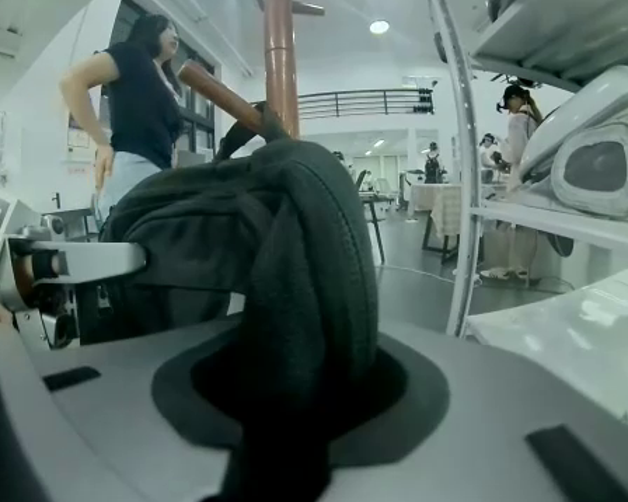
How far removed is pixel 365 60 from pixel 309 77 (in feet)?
5.32

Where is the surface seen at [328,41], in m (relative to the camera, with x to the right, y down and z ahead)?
(0.451, -5.092, 3.635)

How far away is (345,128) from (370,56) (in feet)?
7.17

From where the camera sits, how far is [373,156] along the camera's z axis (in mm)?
5133

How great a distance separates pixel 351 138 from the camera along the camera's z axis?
16.654 feet

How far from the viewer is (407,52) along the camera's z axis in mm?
3865

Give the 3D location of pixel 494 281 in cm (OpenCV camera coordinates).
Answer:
(141.3, 29.6, 142.8)

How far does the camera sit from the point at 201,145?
402.2cm

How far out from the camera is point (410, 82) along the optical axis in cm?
425.6

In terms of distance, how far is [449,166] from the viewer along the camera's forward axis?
420.1 centimetres

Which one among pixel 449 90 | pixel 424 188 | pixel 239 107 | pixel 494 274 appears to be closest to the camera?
pixel 239 107

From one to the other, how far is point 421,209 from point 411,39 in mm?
5142

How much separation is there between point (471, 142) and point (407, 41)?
6.09 meters

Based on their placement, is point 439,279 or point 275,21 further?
point 439,279

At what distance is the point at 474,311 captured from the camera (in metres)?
1.17

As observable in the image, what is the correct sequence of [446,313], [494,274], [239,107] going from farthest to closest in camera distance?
[494,274] → [446,313] → [239,107]

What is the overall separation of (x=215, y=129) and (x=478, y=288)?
565.2cm

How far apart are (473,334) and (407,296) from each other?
927 millimetres

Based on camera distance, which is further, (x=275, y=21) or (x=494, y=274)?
(x=494, y=274)

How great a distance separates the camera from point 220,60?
355.4 cm

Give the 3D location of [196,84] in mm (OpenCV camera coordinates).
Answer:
(-83, -113, 106)

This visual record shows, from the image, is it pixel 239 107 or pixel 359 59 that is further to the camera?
pixel 359 59

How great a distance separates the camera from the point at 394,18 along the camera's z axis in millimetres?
2816
